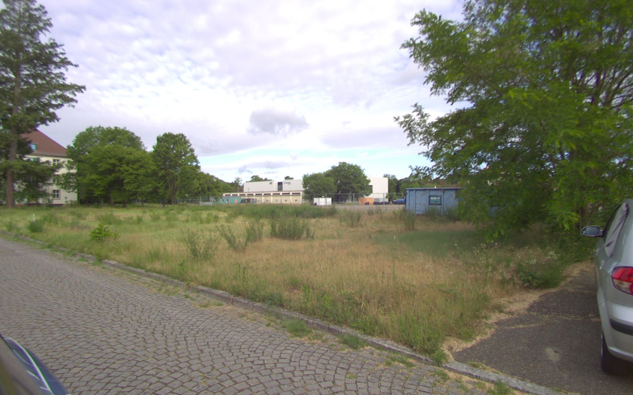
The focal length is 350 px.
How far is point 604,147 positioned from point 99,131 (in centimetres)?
8885

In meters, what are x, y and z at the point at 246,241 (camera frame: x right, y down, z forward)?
(-2.41, 1.48, 12.07)

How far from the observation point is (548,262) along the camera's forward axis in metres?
6.04

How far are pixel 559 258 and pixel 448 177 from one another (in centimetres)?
265

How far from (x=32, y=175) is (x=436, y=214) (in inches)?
2056

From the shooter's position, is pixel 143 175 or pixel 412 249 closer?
pixel 412 249

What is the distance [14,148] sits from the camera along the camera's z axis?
47.4 metres

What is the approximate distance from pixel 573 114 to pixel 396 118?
476 centimetres

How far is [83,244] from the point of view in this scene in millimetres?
10896

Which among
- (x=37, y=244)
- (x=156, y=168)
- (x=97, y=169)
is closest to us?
(x=37, y=244)

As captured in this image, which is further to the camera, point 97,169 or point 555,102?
point 97,169

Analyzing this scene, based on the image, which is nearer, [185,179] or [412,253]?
[412,253]

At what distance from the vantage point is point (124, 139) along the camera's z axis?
75.4 metres

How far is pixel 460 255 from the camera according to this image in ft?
25.5

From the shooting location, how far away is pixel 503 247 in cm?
760

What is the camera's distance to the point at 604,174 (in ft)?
23.4

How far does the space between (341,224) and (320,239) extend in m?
4.43

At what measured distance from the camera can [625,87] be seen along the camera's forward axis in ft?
28.1

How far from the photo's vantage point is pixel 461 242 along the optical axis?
9.11 meters

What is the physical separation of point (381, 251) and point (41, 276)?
769cm

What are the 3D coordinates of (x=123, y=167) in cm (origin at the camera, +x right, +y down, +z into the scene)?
(-3372, -509, 6071)

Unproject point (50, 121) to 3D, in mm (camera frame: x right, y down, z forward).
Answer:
(-36720, -10266, 47769)

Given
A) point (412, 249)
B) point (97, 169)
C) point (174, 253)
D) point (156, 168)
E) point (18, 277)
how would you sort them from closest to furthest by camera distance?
point (18, 277) < point (412, 249) < point (174, 253) < point (156, 168) < point (97, 169)
